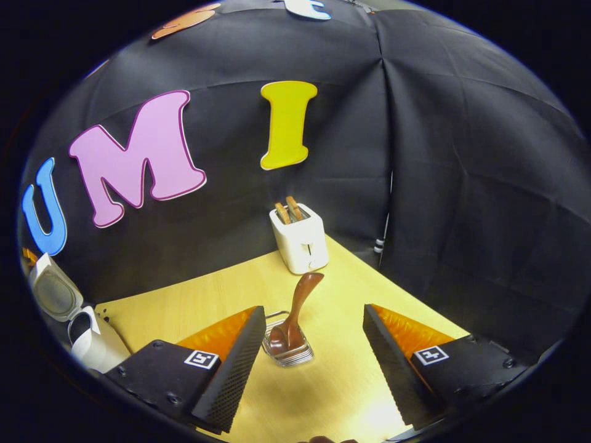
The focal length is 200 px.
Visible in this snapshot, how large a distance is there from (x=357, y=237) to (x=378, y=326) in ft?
2.257

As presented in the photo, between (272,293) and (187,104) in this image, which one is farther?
(272,293)

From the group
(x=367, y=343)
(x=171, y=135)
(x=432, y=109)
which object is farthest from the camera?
(x=432, y=109)

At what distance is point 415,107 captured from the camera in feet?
1.471

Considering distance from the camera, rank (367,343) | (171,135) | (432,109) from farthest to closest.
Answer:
(432,109), (171,135), (367,343)

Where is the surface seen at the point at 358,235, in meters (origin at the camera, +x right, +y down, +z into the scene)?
(0.248, 0.061, 0.753)

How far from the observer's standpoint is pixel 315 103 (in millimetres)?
497

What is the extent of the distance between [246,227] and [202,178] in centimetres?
23.7

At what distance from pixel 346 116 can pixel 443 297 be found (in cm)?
81.5

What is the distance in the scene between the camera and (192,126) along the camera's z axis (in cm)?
37.6

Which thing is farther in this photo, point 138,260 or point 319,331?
point 138,260

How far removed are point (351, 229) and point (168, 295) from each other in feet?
2.385

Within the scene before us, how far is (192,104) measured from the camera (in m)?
0.343

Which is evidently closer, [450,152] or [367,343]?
[367,343]

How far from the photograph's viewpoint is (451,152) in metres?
0.420

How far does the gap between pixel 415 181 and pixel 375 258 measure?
42.1cm

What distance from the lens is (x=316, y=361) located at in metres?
0.291

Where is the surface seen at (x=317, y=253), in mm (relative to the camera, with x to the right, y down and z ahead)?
(62, 101, 540)

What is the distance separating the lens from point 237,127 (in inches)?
17.29

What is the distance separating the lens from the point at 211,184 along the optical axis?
490mm

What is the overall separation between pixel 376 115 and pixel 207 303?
0.859 m

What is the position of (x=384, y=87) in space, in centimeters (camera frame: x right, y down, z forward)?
(29.8, -53.9, 48.8)

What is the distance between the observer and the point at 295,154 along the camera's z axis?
0.583m
